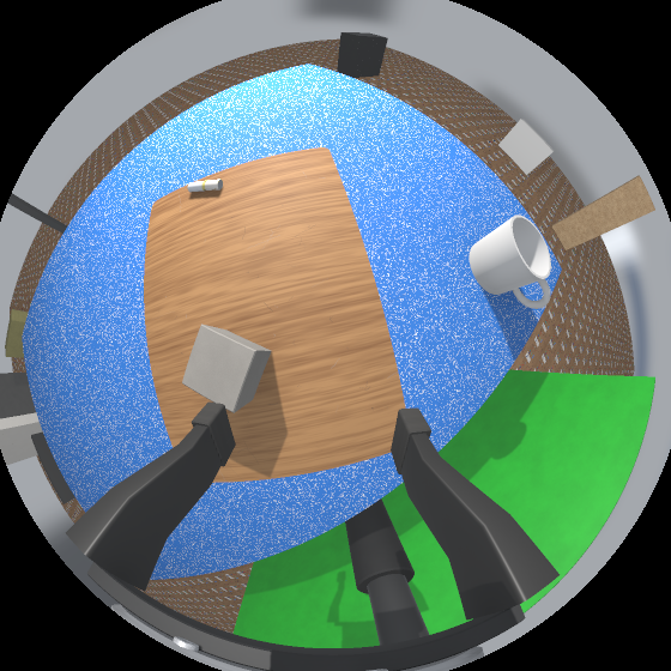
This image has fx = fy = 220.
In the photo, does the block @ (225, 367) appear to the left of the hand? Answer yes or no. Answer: Yes.
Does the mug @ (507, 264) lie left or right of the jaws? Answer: Right.
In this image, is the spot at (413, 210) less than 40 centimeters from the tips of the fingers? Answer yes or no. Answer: Yes.
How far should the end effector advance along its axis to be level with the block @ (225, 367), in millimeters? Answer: 63 millimeters.
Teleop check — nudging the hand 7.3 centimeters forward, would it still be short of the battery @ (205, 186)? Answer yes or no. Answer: Yes.
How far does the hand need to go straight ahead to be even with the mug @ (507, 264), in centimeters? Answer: 10.4 centimeters.
